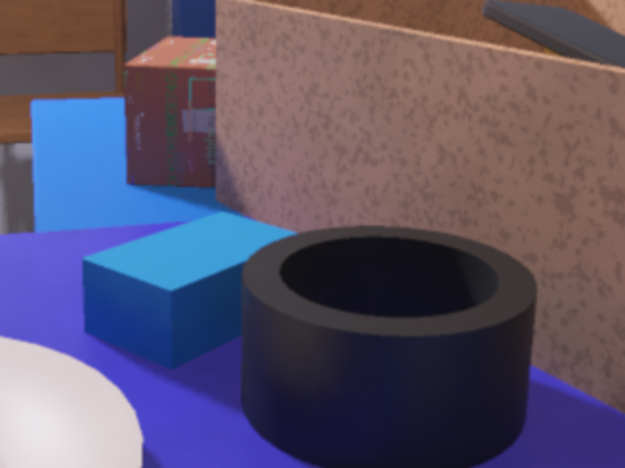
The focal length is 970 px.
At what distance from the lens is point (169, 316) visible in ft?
1.191

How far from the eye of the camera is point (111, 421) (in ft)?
1.007

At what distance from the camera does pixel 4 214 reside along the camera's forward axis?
9.261ft

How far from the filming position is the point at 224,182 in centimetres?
56.1

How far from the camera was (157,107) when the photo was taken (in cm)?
58.1

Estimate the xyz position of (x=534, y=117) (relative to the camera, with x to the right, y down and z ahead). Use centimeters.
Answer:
(8.2, -4.4, 35.6)

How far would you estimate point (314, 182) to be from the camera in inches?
19.04

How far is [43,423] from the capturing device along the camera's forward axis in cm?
31.2

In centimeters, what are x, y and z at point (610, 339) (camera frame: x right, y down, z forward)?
(10.6, 3.7, 34.5)

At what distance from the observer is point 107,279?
0.380 m
